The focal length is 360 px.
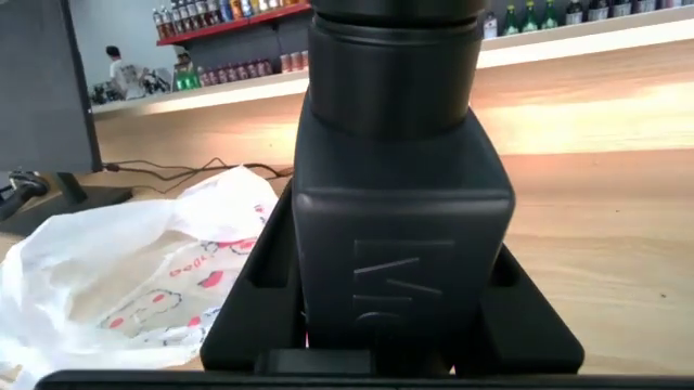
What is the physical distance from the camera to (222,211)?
0.516 meters

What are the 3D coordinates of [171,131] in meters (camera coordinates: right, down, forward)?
(-0.409, -0.150, 0.824)

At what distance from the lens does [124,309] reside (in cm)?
41.5

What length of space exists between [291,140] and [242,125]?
0.119 m

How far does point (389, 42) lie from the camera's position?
5.7 centimetres

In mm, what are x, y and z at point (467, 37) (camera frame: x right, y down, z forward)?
(20, -27, 60)

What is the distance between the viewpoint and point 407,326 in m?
0.074

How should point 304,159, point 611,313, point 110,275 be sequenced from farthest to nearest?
1. point 110,275
2. point 611,313
3. point 304,159

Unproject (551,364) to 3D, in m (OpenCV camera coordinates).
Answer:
(0.038, 0.031, 0.065)

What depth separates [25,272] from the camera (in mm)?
332

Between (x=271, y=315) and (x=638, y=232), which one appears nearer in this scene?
(x=271, y=315)

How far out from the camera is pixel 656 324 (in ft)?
0.965

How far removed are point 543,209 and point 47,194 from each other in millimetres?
1079

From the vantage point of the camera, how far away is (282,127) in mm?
715

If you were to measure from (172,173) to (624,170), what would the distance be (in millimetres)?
875

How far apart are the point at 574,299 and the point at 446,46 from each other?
359 millimetres

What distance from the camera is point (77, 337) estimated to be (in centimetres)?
34.2

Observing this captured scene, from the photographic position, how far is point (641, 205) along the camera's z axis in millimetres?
427

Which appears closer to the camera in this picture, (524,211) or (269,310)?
(269,310)

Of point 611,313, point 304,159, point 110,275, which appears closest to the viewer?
point 304,159

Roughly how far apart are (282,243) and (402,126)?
1.78 inches

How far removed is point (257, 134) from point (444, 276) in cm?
72.1

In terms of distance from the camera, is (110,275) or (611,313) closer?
(611,313)
